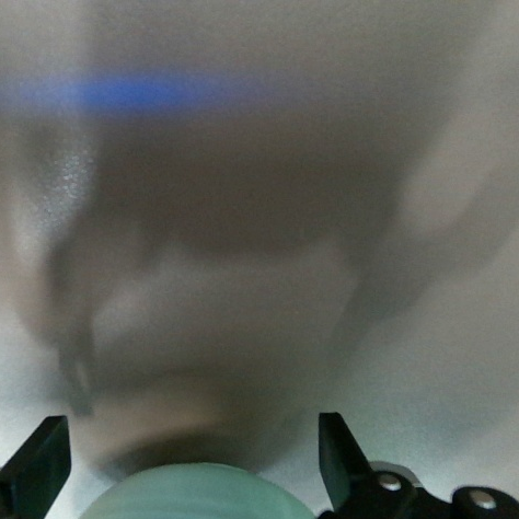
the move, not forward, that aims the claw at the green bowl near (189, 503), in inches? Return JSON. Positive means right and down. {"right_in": 0.0, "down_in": 0.8}
